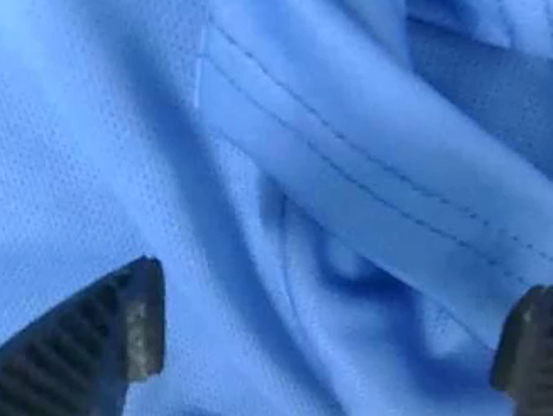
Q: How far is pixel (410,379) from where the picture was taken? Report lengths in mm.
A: The depth of pixel (410,379) is 152 millimetres.
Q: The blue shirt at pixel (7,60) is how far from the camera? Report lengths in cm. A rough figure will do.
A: The blue shirt at pixel (7,60) sits 14 centimetres from the camera.
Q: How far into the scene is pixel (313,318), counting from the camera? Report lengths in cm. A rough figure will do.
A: From where the picture was taken, pixel (313,318) is about 15 centimetres away.
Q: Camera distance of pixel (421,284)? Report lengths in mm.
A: Pixel (421,284) lies at roughly 140 millimetres from the camera.
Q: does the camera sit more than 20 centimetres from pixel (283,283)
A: No
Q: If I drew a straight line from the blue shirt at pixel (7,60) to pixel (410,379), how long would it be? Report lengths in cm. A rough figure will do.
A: Measured in 3D, the distance from the blue shirt at pixel (7,60) to pixel (410,379) is 10 centimetres.
